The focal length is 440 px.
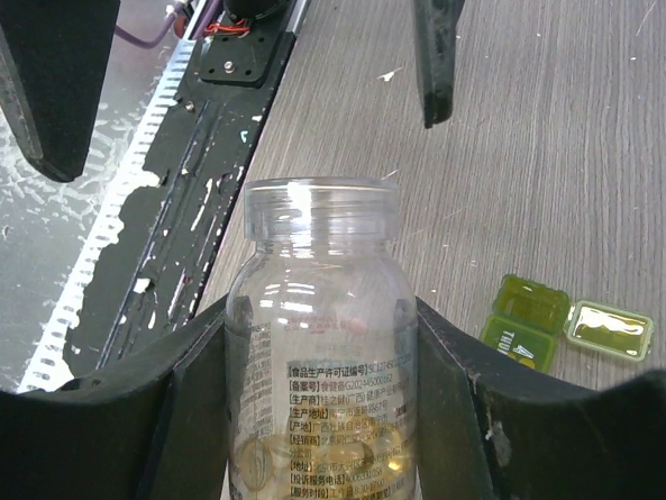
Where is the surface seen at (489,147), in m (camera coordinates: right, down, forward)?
(0.119, -0.078, 0.338)

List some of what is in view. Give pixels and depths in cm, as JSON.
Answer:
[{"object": "case", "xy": [531, 319], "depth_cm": 26.6}, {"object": "bottle", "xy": [318, 348], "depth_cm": 9.5}]

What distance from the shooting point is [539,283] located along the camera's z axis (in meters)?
0.273

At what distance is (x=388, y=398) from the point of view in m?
0.098

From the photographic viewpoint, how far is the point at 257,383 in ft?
0.324

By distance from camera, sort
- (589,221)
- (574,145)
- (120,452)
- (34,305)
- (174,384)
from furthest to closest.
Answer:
(34,305) > (574,145) > (589,221) > (174,384) > (120,452)

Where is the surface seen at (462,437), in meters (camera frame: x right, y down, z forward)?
(0.023, 0.033, 0.078)

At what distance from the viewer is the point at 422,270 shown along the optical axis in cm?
31.4

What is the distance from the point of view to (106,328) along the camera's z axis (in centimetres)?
35.0

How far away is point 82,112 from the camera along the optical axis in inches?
4.61

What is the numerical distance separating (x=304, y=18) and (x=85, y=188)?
0.882 ft

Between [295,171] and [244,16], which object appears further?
[244,16]

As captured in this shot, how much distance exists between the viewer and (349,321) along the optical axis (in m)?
0.096

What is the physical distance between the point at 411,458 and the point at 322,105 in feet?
1.102

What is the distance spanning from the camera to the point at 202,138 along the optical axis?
0.403m

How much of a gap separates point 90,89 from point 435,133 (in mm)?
281

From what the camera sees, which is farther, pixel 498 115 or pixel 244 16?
pixel 244 16

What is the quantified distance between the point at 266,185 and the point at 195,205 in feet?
0.962
